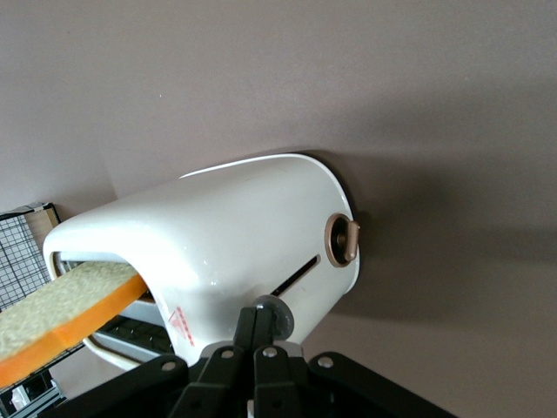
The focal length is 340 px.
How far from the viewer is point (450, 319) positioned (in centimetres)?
26.3

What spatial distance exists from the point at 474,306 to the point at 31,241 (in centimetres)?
81.8

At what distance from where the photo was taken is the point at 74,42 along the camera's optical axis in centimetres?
43.3

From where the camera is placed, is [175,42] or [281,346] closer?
[281,346]

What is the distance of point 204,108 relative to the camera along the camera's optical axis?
1.115 feet

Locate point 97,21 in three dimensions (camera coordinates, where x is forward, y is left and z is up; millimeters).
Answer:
(393, 219, 224)

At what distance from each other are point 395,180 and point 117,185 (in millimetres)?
406

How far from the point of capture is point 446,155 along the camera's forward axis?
227 mm

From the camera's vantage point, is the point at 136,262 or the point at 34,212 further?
the point at 34,212

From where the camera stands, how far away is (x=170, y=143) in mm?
389

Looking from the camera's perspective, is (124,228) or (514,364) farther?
(514,364)

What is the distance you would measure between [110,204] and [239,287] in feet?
0.437

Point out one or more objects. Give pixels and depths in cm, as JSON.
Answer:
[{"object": "small grey round toaster button", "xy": [280, 320], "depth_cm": 15.4}, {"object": "brown round dial", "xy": [341, 241], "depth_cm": 24.5}]

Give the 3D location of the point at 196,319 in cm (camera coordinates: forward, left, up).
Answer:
(16.8, 4.3, -5.5)

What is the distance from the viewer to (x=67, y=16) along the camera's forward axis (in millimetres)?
423

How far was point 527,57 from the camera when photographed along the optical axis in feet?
0.611

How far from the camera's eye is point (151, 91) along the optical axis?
14.86 inches

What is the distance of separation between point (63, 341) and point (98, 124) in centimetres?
36.3
